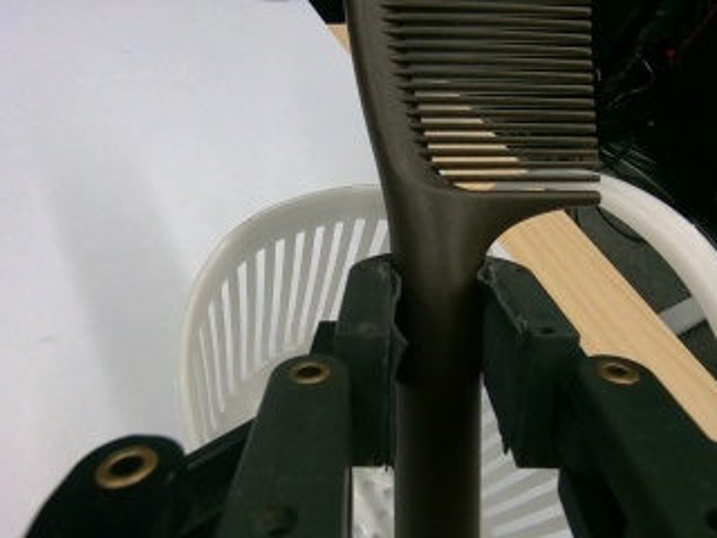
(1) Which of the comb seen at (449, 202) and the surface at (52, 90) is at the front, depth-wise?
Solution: Pretty sure it's the comb seen at (449, 202).
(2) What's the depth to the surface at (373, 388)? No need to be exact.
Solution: It's 3 inches away.
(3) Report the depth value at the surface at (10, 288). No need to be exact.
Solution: The surface at (10, 288) sits about 8 inches away.
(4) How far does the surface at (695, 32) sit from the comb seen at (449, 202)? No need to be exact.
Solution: Straight line: 68 inches.
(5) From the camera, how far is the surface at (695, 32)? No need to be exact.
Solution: Around 53 inches.
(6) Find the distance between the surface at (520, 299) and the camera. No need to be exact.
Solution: 3 inches or so.
